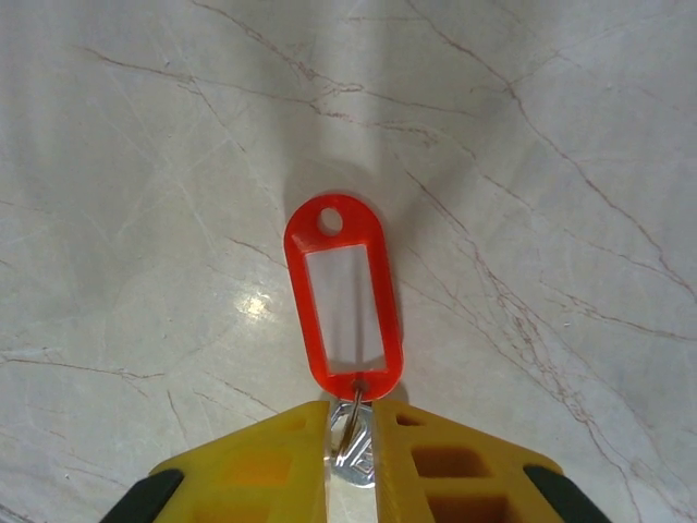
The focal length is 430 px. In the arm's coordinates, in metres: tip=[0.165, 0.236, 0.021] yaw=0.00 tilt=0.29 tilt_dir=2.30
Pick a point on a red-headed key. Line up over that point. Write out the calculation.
Red-headed key: at (344, 307)
Where the gripper would land: (358, 397)
Gap right in the picture ≈ -0.004 m
Gap up in the picture ≈ 0.022 m
Picture right, in the arm's axes = (cos(yaw), sin(yaw)) = (cos(0.00), sin(0.00)) = (1.000, 0.000)
Picture up, in the arm's axes = (-sin(yaw), cos(yaw)) = (0.000, 1.000)
Move = gap right * picture right + gap up * picture up = -0.004 * (1.000, 0.000) + 0.022 * (0.000, 1.000) = (-0.004, 0.022) m
Goal = tip + move = (0.165, 0.236) + (-0.004, 0.022) = (0.161, 0.258) m
Distance to move = sqrt((-0.004)^2 + 0.022^2) = 0.022 m
Lined up already (within 0.02 m)? 0.022 >= 0.02, so no
